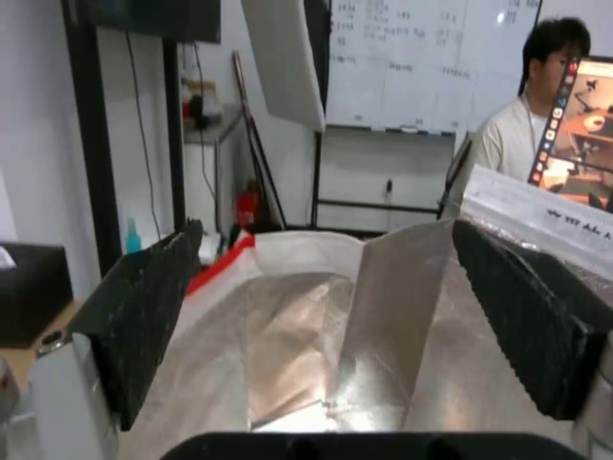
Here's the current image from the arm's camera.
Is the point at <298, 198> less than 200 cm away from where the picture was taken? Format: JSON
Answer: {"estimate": false}
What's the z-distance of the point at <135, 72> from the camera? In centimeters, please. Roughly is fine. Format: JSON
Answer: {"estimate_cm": 102}
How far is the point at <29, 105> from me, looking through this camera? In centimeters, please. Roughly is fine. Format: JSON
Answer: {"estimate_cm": 63}
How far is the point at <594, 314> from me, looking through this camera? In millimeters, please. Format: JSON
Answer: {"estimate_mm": 74}
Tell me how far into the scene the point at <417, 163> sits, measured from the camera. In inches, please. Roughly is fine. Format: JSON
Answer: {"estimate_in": 117}
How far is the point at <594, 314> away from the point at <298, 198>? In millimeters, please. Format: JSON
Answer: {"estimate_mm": 2954}
